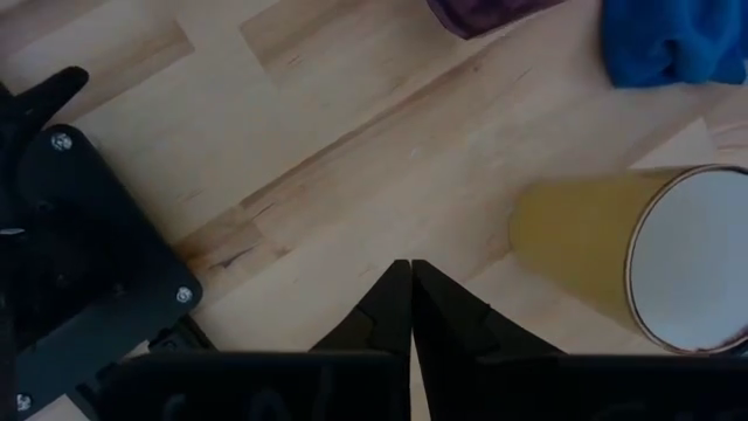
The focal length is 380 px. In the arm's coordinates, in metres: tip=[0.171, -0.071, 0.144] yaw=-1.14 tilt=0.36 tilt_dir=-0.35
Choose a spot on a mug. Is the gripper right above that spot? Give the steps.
Mug: at (637, 263)
Spot straight below the gripper: (334, 221)
Error right in the image ≈ 0.123 m
Error up in the image ≈ -0.010 m
Image right, in the arm's axes = (cos(yaw), sin(yaw)) = (cos(-1.14), sin(-1.14)) = (0.418, -0.909)
Image up, in the arm's axes = (-sin(yaw), cos(yaw)) = (0.909, 0.418)
Move = error right * image right + error up * image up = 0.123 * (0.418, -0.909) + (-0.010) * (0.909, 0.418) = (0.042, -0.116) m
Target = tip + move = (0.171, -0.071) + (0.042, -0.116) = (0.213, -0.187) m
Length of the move = sqrt(0.042^2 + (-0.116)^2) = 0.123 m
Lined up (within 0.02 m)? 0.123 >= 0.02, so no
